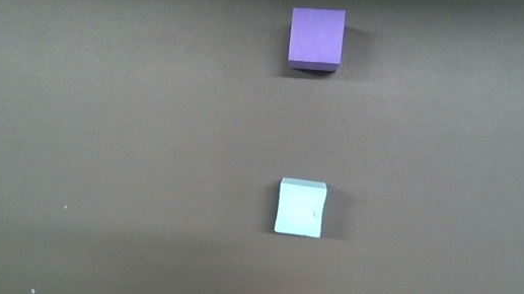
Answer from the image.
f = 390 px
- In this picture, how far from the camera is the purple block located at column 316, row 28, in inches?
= 18.1
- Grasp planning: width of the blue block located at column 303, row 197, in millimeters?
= 57
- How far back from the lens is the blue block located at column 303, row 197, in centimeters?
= 50.6
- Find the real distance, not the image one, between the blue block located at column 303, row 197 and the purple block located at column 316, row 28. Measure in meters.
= 0.204
